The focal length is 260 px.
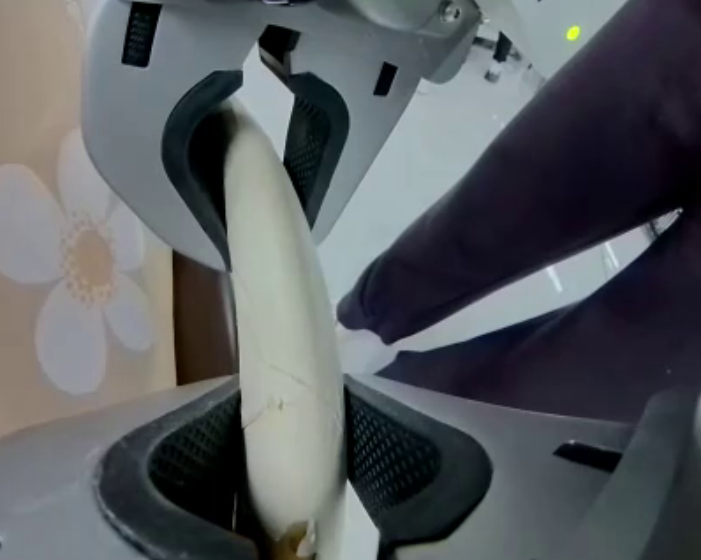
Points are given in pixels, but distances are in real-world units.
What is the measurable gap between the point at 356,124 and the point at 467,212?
1.309 ft

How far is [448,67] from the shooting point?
0.073 metres

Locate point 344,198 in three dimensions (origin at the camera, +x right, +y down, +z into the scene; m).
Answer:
(-0.002, -0.034, 0.108)

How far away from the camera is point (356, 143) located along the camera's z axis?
8.6 centimetres

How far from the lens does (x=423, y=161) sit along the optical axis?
1140mm

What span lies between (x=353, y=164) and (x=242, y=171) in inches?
1.64

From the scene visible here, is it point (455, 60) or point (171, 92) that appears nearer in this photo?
point (171, 92)

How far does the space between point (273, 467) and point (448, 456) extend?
46mm

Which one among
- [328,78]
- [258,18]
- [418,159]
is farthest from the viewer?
[418,159]

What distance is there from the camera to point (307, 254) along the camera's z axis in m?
0.088

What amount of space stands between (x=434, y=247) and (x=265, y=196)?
0.441m

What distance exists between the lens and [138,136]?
0.046 meters

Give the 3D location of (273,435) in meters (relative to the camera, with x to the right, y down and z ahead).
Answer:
(-0.020, 0.045, 0.068)

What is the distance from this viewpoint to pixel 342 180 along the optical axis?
0.098 meters

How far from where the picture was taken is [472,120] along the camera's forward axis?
1353mm

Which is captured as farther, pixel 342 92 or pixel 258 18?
pixel 342 92

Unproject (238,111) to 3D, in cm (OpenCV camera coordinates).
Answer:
(-4.4, -7.0, 9.0)

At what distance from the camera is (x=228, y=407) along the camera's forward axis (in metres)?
0.074

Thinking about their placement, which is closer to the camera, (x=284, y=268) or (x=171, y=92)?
(x=171, y=92)

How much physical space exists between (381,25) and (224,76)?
4.3 cm

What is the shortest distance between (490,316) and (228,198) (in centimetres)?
107.0

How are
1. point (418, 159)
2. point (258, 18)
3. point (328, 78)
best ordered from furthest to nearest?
point (418, 159)
point (328, 78)
point (258, 18)

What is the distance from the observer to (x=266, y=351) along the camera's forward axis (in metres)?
0.074
